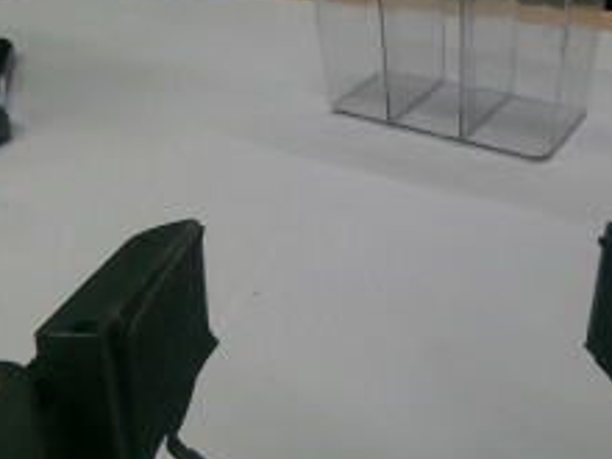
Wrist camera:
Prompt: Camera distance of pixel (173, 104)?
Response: 37.3 cm

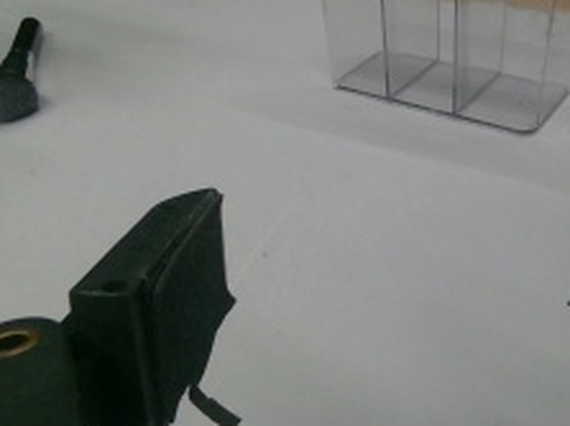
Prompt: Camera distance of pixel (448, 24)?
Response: 25.3 cm

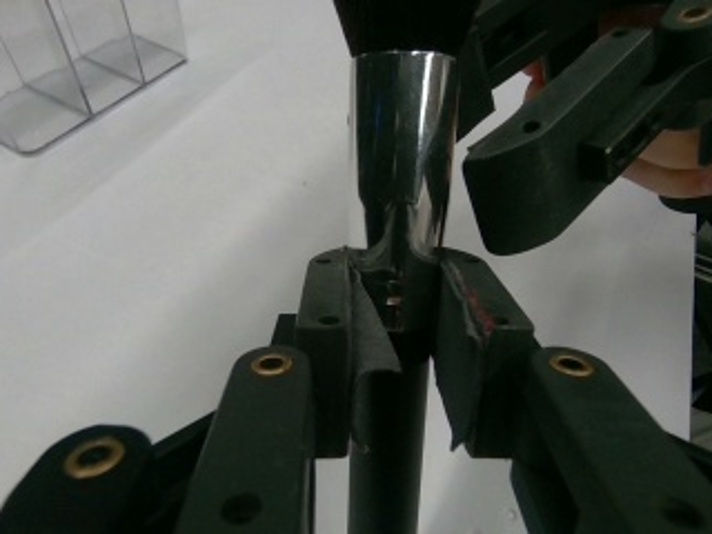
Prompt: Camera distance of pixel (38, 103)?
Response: 24.1 cm

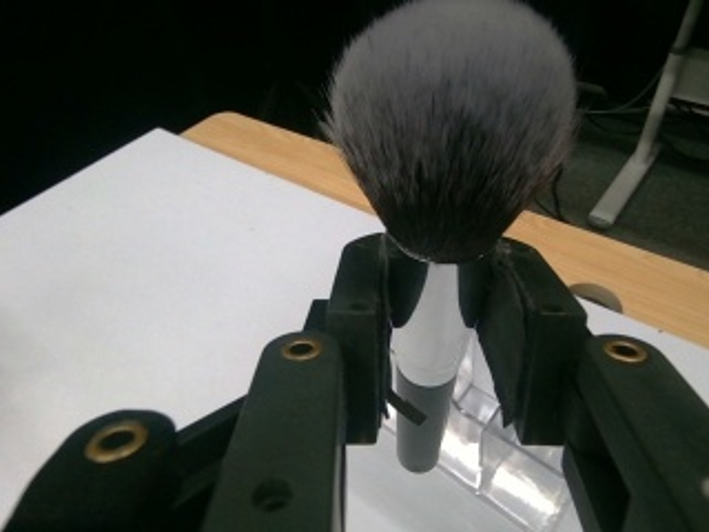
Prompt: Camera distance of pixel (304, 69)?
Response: 156.7 cm

